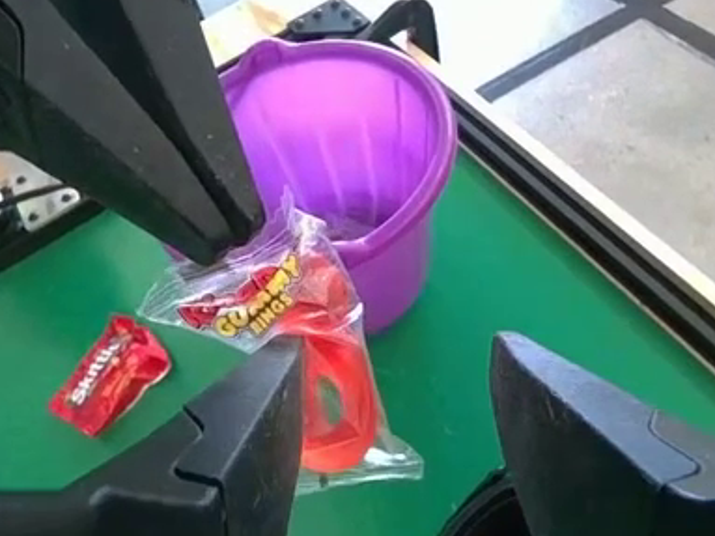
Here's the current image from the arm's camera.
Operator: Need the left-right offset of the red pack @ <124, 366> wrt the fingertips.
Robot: Left 16.8 centimeters.
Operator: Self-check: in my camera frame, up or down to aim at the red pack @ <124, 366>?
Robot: Down.
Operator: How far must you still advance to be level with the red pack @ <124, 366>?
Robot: 26.3 centimeters.
